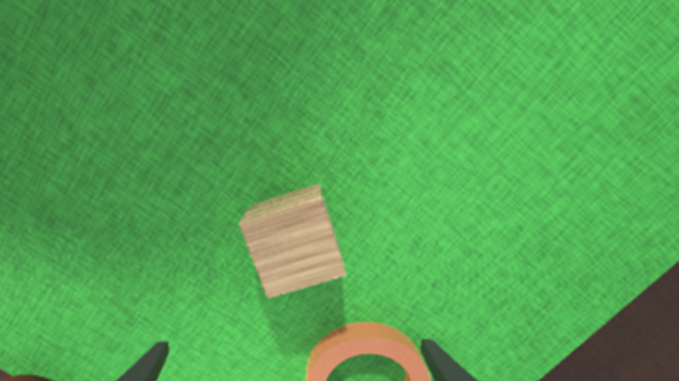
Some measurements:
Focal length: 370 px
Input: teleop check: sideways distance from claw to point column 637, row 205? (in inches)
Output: Right 10.6 in
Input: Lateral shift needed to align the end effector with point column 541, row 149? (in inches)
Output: Right 7.4 in
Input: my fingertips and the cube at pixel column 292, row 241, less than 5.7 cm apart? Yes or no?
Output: No
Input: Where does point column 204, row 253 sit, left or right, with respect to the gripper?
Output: Left
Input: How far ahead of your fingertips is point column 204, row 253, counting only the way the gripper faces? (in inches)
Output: 7.2 in
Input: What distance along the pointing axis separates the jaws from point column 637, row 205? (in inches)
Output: 6.7 in
